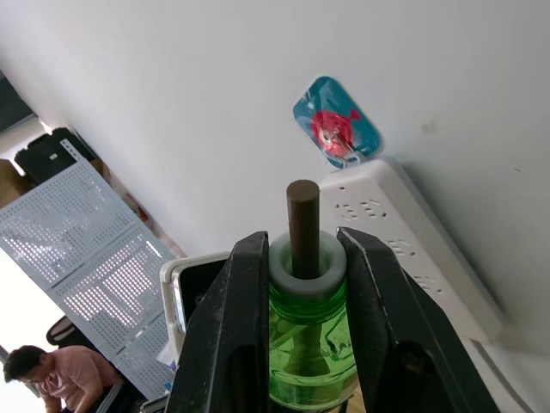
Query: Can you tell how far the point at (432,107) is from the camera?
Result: 201 mm
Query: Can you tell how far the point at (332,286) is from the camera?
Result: 82 mm
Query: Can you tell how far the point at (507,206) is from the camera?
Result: 210 mm
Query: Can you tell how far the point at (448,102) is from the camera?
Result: 192 mm
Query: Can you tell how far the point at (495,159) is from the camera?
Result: 194 mm
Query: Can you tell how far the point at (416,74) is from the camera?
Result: 195 mm
